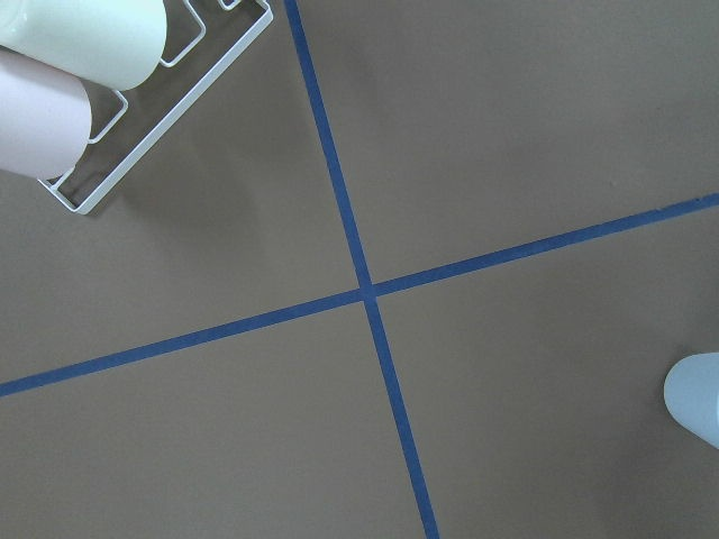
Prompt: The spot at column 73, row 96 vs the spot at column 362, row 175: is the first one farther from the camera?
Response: no

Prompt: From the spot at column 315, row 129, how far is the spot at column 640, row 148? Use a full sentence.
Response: The 3D distance between the spot at column 315, row 129 and the spot at column 640, row 148 comes to 256 mm.

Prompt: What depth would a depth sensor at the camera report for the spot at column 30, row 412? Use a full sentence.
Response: Along the camera's viewing axis, the spot at column 30, row 412 is 410 mm out.

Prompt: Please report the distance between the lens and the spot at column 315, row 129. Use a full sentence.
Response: The spot at column 315, row 129 appears at a camera distance of 418 mm.

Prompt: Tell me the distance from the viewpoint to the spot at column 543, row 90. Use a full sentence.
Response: Seen from the camera, the spot at column 543, row 90 lies at a depth of 414 mm.

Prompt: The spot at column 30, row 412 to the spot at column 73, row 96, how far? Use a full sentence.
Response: The actual distance between the spot at column 30, row 412 and the spot at column 73, row 96 is close to 250 mm.

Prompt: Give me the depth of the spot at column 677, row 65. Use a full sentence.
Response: From the lens, the spot at column 677, row 65 is about 411 mm away.

